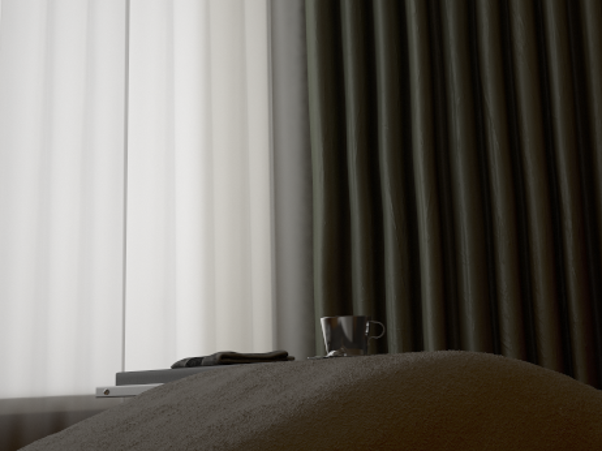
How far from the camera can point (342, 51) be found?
3.29m

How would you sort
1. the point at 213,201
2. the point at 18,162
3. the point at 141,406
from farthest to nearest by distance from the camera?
the point at 213,201
the point at 18,162
the point at 141,406

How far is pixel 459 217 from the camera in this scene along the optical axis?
3.06 meters

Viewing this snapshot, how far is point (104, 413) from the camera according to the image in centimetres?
155

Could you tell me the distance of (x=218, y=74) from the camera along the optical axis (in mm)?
3212

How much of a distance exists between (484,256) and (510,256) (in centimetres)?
7

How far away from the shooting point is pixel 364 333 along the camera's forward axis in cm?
218

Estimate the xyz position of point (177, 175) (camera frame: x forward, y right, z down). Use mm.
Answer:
(3109, -327, -136)

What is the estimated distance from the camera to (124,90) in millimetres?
3035

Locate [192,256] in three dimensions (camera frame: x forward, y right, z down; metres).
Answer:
(3.11, -0.29, 0.08)

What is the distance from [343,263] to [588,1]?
3.24 feet

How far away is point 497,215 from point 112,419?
175 centimetres

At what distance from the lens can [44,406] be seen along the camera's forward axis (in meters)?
2.85

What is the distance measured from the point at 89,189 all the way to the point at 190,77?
0.45 metres

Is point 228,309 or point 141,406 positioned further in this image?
point 228,309

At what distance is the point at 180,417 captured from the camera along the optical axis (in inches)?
52.1

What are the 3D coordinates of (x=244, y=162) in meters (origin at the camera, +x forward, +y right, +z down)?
(3.17, -0.15, -0.17)

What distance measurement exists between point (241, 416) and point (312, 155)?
6.94 feet

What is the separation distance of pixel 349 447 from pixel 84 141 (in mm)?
1980

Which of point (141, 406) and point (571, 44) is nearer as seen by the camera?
point (141, 406)

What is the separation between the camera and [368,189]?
124 inches

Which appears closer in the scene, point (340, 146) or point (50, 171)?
point (50, 171)

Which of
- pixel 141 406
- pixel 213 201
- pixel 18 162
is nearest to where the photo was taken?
pixel 141 406
